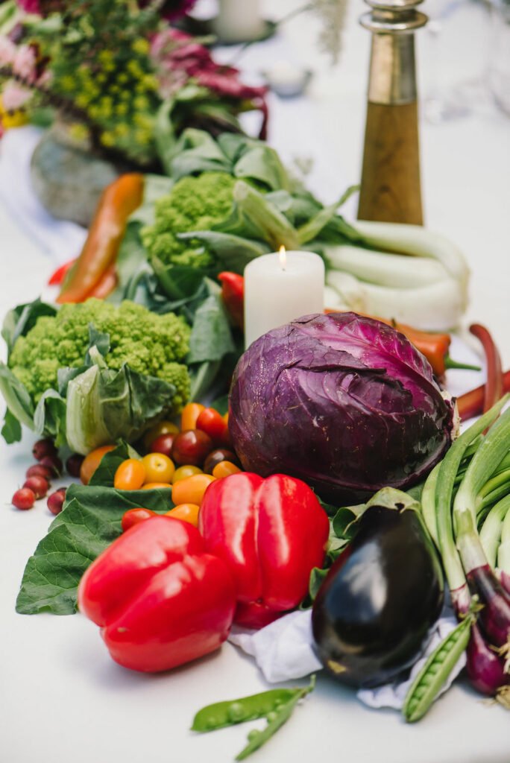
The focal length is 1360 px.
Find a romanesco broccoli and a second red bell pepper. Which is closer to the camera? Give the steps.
Romanesco broccoli: at (126, 345), depth ≈ 114.2 cm
Second red bell pepper: at (159, 595), depth ≈ 87.2 cm
Comparison: 87.2 < 114.2
Closer: second red bell pepper
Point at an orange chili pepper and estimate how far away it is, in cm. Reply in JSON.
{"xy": [104, 236], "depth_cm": 144.2}
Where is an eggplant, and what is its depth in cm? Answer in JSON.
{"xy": [380, 596], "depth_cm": 84.6}
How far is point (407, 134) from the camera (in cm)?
140.9
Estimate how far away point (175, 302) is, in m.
1.273
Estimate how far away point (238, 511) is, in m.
0.938
